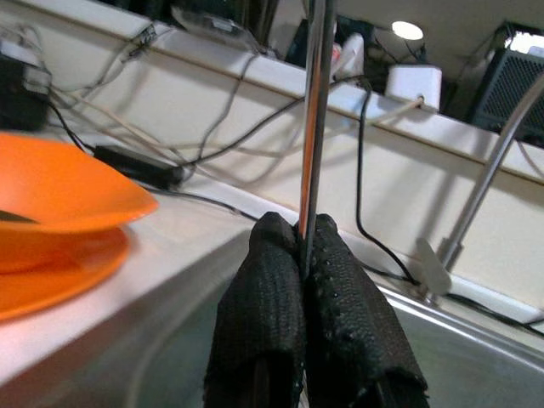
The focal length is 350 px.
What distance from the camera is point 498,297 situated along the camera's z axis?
49.5cm

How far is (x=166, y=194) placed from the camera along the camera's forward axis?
514mm

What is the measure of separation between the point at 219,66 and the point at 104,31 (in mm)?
221

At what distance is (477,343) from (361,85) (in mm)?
373

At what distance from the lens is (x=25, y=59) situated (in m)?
0.539

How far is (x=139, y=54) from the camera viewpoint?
0.545 metres

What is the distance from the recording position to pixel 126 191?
28.5 cm

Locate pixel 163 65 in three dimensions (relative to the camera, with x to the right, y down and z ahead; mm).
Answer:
(-183, -230, 568)

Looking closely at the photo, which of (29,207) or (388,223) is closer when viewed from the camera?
(29,207)

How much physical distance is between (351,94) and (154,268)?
0.353 meters

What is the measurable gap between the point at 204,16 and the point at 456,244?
463 millimetres

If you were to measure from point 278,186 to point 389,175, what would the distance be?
17.3 centimetres

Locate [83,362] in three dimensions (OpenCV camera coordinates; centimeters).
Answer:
(-9.9, 8.4, 17.6)

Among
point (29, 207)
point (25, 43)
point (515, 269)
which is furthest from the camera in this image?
point (25, 43)

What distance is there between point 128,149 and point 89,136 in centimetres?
7.9

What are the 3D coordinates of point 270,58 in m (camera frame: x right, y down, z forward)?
(-0.002, -0.216, 0.510)

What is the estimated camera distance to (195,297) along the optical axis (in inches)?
10.98

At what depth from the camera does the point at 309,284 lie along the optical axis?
70 millimetres

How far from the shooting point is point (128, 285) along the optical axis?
0.858 feet

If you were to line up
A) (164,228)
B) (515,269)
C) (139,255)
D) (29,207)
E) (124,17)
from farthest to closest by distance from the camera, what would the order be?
(124,17) → (515,269) → (164,228) → (139,255) → (29,207)

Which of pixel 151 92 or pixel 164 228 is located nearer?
pixel 164 228

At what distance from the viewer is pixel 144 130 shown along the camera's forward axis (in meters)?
0.583

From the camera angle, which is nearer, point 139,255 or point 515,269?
point 139,255
